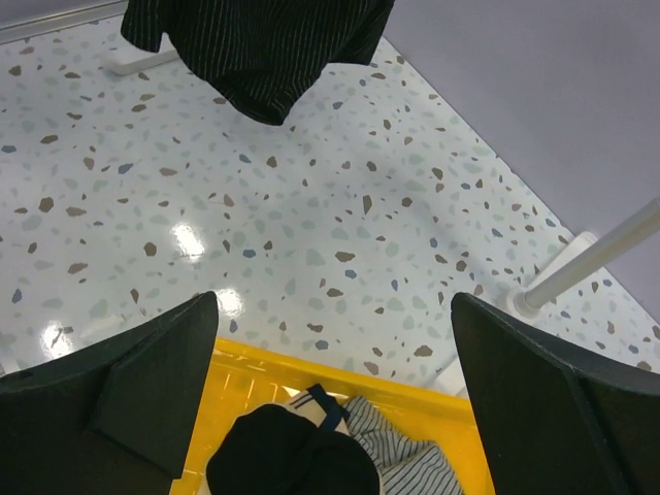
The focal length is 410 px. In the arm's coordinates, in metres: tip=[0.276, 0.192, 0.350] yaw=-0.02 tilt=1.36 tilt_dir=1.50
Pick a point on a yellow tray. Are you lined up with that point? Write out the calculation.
Yellow tray: pixel (249, 376)
Where the gripper would land, going straight down: (278, 403)
Gap right in the picture ≈ -0.031 m
Gap up in the picture ≈ 0.033 m
Picture right, in the arm's axes = (cos(yaw), sin(yaw)) = (cos(-0.02), sin(-0.02)) = (1.000, -0.020)
Picture up, in the arm's axes = (-sin(yaw), cos(yaw)) = (0.020, 1.000)
Move = gap right × picture right + gap up × picture up = -0.031 × (1.000, -0.020) + 0.033 × (0.020, 1.000) = (-0.030, 0.034) m
New position = tip + move = (0.276, 0.192) + (-0.030, 0.034) = (0.246, 0.226) m
Distance to move = √((-0.030)² + 0.034²) = 0.045 m
Lined up (within 0.02 m)? 0.045 ≥ 0.02, so no
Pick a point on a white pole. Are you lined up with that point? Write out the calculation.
White pole: pixel (635, 229)
Where the gripper would land, going straight down: (278, 403)
Gap right in the picture ≈ 0.296 m
Gap up in the picture ≈ 0.132 m
Picture right, in the arm's axes = (cos(yaw), sin(yaw)) = (cos(-0.02), sin(-0.02)) = (1.000, -0.020)
Picture up, in the arm's axes = (-sin(yaw), cos(yaw)) = (0.020, 1.000)
Move = gap right × picture right + gap up × picture up = 0.296 × (1.000, -0.020) + 0.132 × (0.020, 1.000) = (0.299, 0.126) m
New position = tip + move = (0.276, 0.192) + (0.299, 0.126) = (0.575, 0.318) m
Distance to move = √(0.299² + 0.126²) = 0.324 m
Lined up (within 0.02 m)? 0.324 ≥ 0.02, so no
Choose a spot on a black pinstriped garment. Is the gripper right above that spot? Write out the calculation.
Black pinstriped garment: pixel (260, 51)
Where the gripper would land, going straight down: (278, 403)
Gap right in the picture ≈ -0.045 m
Gap up in the picture ≈ 0.235 m
Picture right, in the arm's axes = (cos(yaw), sin(yaw)) = (cos(-0.02), sin(-0.02)) = (1.000, -0.020)
Picture up, in the arm's axes = (-sin(yaw), cos(yaw)) = (0.020, 1.000)
Move = gap right × picture right + gap up × picture up = -0.045 × (1.000, -0.020) + 0.235 × (0.020, 1.000) = (-0.040, 0.236) m
New position = tip + move = (0.276, 0.192) + (-0.040, 0.236) = (0.236, 0.428) m
Distance to move = √((-0.040)² + 0.236²) = 0.239 m
Lined up (within 0.02 m)? 0.239 ≥ 0.02, so no
